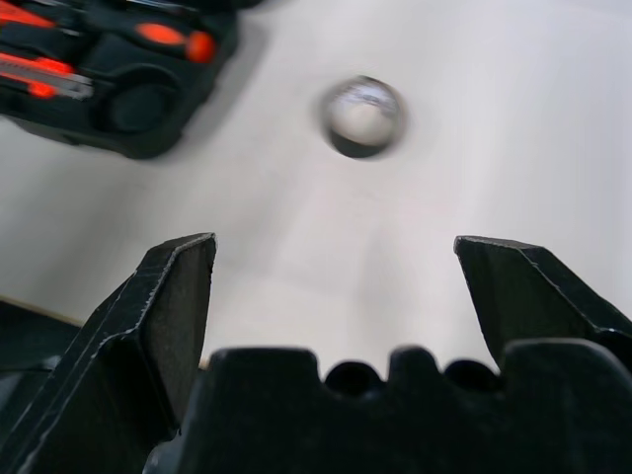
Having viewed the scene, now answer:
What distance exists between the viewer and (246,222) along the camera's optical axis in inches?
9.00

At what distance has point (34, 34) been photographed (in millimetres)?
266

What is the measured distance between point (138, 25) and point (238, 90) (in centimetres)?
7.9

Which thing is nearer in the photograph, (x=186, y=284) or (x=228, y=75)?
(x=186, y=284)

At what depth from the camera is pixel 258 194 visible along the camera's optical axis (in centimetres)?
23.5

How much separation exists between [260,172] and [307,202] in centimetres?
3.5

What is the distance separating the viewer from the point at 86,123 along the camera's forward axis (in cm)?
23.5

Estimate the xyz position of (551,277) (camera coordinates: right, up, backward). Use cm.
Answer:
(4.3, -0.8, -6.9)

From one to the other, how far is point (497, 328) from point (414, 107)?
0.632ft

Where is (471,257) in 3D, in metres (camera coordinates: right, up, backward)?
(0.040, -0.006, -0.098)

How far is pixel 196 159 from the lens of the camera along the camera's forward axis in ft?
0.80

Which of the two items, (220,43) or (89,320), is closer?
(89,320)

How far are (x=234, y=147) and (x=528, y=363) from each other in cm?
21.9

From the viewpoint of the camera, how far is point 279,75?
262 mm

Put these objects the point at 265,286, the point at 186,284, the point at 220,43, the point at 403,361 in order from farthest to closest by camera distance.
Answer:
1. the point at 220,43
2. the point at 265,286
3. the point at 186,284
4. the point at 403,361

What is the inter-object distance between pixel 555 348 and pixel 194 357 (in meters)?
0.06

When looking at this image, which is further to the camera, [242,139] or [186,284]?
[242,139]

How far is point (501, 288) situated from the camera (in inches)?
3.31

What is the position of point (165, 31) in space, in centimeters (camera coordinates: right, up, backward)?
(-9.3, 13.1, -25.7)

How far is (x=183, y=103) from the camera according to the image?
0.24 m

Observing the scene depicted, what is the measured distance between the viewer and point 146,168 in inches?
9.52

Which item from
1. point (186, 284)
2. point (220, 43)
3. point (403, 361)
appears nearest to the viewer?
point (403, 361)

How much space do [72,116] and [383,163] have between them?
0.623ft
